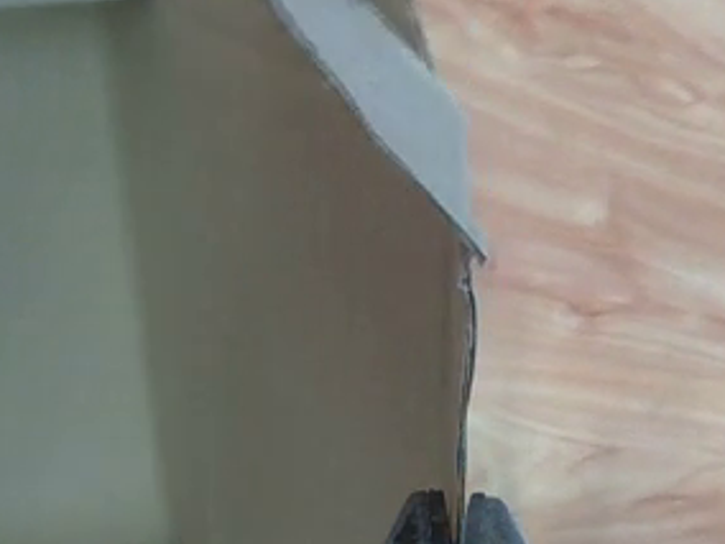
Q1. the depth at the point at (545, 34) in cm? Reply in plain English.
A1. The point at (545, 34) sits about 48.0 cm away.

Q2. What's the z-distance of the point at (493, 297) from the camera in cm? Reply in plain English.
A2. It's roughly 46.4 cm from the lens.

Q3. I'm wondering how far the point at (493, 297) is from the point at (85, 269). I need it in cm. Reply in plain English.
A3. Roughly 18.2 cm in a straight line.

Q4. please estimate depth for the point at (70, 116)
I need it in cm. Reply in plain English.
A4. Depth: 34.2 cm.

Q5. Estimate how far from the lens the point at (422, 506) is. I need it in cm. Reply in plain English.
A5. 13.2 cm, roughly.

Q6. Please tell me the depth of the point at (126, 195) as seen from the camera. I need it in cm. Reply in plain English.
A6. Somewhere near 34.6 cm.

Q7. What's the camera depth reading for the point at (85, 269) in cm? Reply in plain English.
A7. It's 34.7 cm away.

